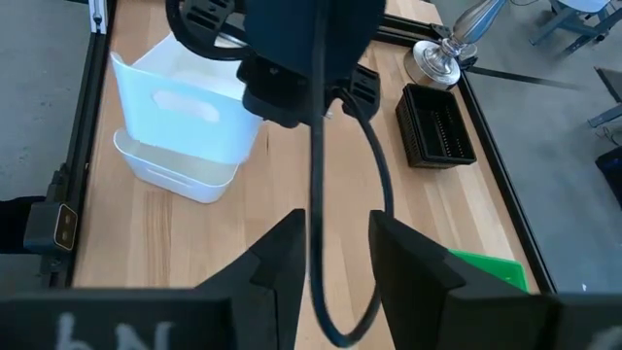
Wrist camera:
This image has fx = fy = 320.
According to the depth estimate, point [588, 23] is 305.1cm from the camera.
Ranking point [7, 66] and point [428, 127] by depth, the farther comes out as point [7, 66].
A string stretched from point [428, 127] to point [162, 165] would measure 48.4cm.
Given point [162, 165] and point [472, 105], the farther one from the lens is point [472, 105].
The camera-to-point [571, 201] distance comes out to 209.9cm.
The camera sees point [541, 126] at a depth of 239.2cm.
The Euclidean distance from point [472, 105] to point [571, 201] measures 200.2cm.
